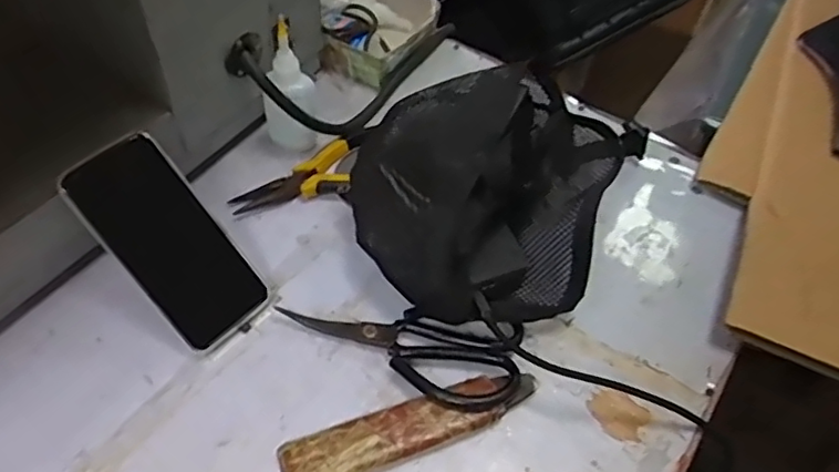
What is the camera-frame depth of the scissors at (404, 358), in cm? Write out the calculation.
Edges: (276, 307), (522, 400)
Real size parallel to the image plane ≈ 20.0 cm
Size in pixels = sqrt((522 - 276)^2 + (400 - 307)^2) = 263 px
Focal length ≈ 660 px
Distance from the camera = focal length * real size / size in pixels = 660 * 20.0 / 263 = 50.2 cm
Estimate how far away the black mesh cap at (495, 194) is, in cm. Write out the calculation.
Edges: (530, 72), (426, 317)
Real size parallel to the image plane ≈ 22.9 cm
Size in pixels = sqrt((530 - 426)^2 + (317 - 72)^2) = 266 px
Distance from the camera = focal length * real size / size in pixels = 660 * 22.9 / 266 = 56.8 cm
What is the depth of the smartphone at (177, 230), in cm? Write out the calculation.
Edges: (98, 152), (246, 332)
Real size parallel to the image plane ≈ 17.7 cm
Size in pixels = sqrt((246 - 98)^2 + (332 - 152)^2) = 233 px
Distance from the camera = focal length * real size / size in pixels = 660 * 17.7 / 233 = 50.1 cm
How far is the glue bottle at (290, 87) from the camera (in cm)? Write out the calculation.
Edges: (282, 14), (288, 149)
Real size parallel to the image plane ≈ 11.9 cm
Size in pixels = sqrt((288 - 282)^2 + (149 - 14)^2) = 135 px
Distance from the camera = focal length * real size / size in pixels = 660 * 11.9 / 135 = 58.2 cm
